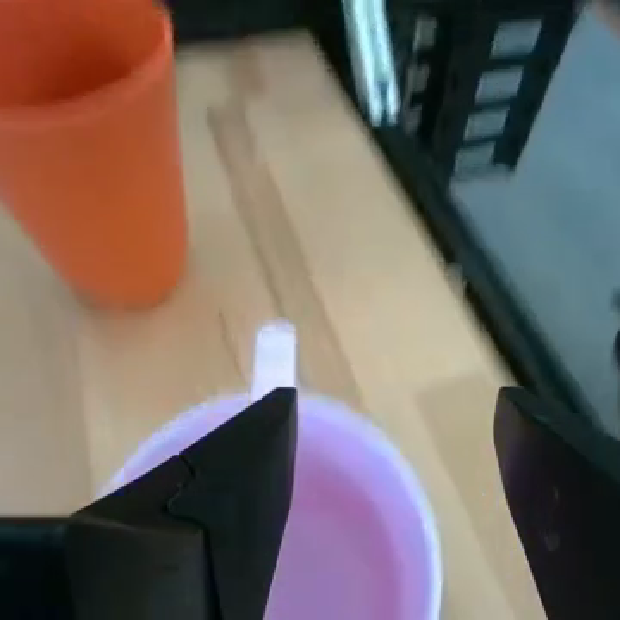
Question: How much more must the gripper move forward for its fingers to be level with the orange mug in mm?
Answer: 153 mm

Question: Check whether the orange mug lies right of the TCP.
Answer: nope

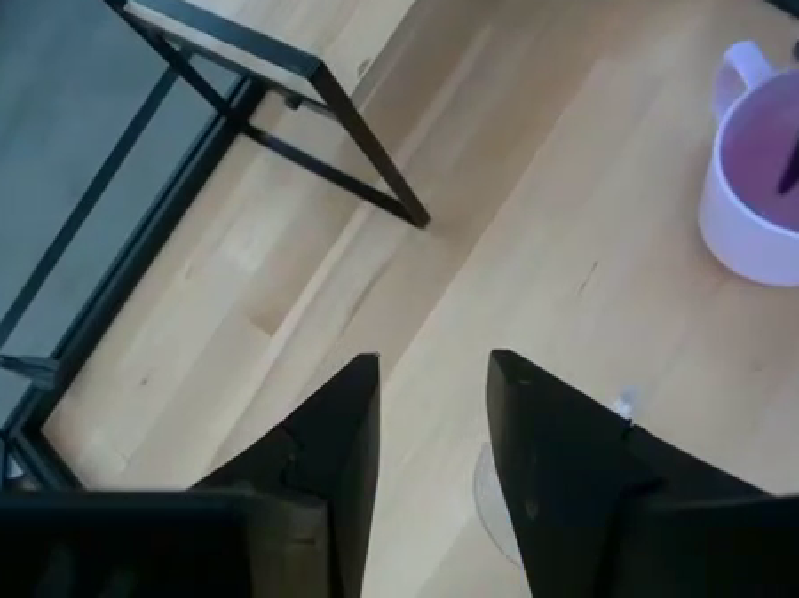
Question: How much more must the gripper move forward for its fingers to be level with the handle in mm?
Answer: 200 mm

Question: Check whether the handle lies right of the TCP.
Answer: yep

